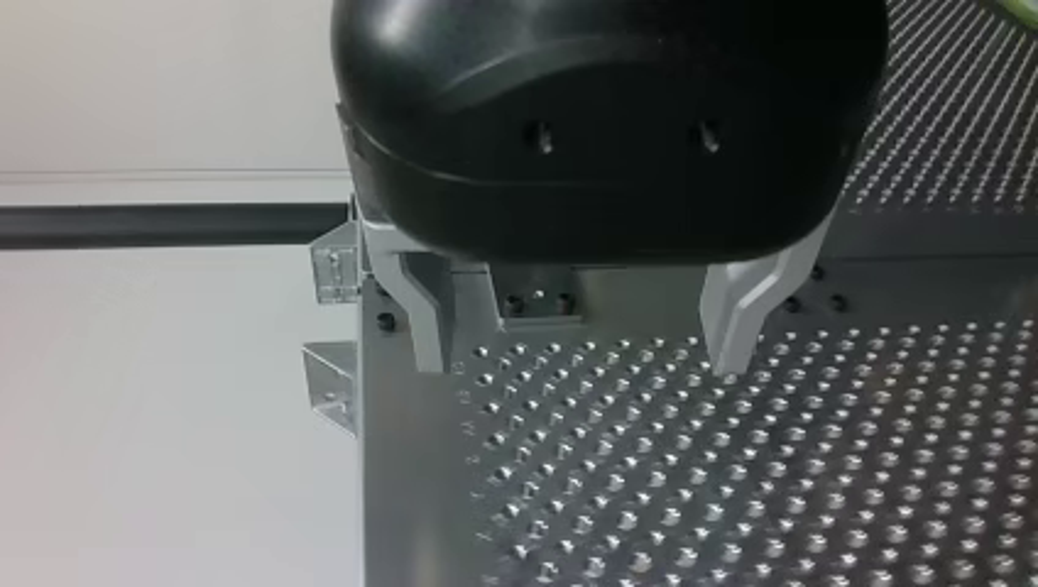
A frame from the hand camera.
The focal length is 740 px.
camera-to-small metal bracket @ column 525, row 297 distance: 42.9 cm
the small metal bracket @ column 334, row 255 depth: 48.3 cm
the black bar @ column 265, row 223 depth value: 52.2 cm
